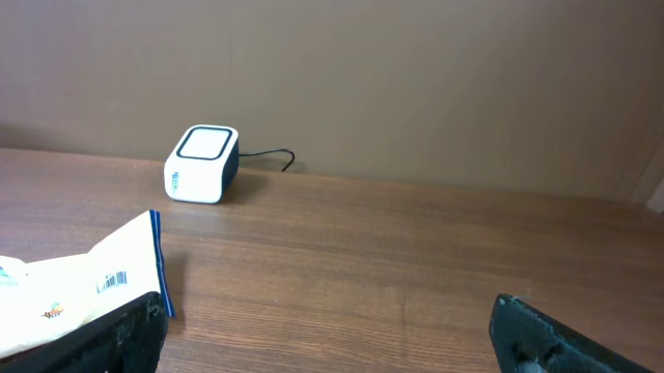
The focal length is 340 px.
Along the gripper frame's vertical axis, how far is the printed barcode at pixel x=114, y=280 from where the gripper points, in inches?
5.9 inches down
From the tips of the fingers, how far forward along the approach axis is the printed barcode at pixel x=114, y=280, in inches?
about 7.3 inches
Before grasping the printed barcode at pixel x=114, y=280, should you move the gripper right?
nope
